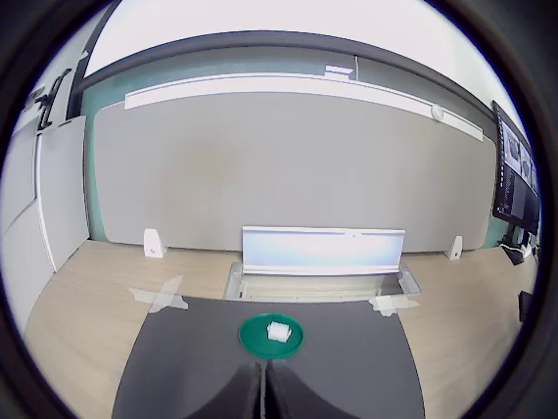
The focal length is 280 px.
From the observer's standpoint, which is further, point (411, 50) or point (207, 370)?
point (411, 50)

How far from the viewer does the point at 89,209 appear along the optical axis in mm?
562

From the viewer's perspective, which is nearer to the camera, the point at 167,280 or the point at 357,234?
the point at 167,280

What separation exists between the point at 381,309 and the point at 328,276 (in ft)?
0.473

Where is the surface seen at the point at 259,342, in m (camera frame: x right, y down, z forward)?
(-0.024, 0.175, 0.332)

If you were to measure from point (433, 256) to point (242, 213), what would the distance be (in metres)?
0.440

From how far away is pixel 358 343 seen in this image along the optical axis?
324mm

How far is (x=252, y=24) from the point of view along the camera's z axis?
0.371m

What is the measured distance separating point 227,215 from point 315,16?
438 millimetres

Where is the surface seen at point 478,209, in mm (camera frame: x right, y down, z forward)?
(498, -12, 478)

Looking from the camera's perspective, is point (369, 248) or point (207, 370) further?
point (369, 248)

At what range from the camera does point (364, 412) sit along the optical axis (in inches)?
8.02

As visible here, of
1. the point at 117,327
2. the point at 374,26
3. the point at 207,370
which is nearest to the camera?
the point at 207,370

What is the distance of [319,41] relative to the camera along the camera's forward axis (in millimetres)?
400

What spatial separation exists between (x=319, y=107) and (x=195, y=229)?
31.7 cm

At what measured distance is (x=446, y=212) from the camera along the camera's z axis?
1.594 feet

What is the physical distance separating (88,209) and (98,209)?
0.049 metres

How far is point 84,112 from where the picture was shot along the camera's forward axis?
46.1 cm

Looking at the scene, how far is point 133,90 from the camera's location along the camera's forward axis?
0.454 m

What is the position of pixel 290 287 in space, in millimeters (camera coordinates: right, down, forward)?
(21, 139, 488)

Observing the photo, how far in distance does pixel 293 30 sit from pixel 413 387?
59.5cm

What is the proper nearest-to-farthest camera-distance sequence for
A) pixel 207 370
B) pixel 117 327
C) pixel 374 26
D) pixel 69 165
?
pixel 207 370 → pixel 117 327 → pixel 374 26 → pixel 69 165

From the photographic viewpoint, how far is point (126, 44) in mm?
354
